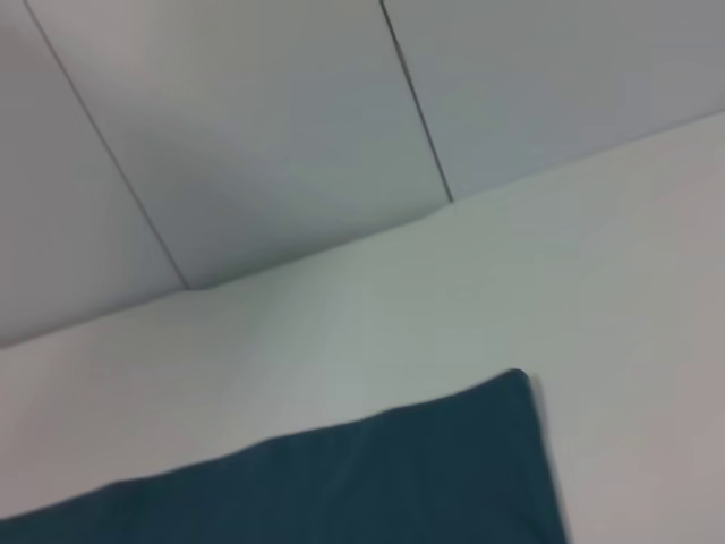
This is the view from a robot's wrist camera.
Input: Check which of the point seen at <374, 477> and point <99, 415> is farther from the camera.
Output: Point <99, 415>.
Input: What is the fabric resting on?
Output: a white surface
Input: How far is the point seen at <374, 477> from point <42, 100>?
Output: 660 millimetres.
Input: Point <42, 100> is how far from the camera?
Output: 852 millimetres.
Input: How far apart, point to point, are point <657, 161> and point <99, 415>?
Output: 645 millimetres.
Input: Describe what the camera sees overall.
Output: A piece of dark teal cloth lies on a plain white surface, running off the bottom of the view. Behind the surface are pale grey panels separated by thin dark seams. Nothing else stands out, and the picture is a little blurry.
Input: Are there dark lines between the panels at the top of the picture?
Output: Yes, thin dark lines separate the panels.
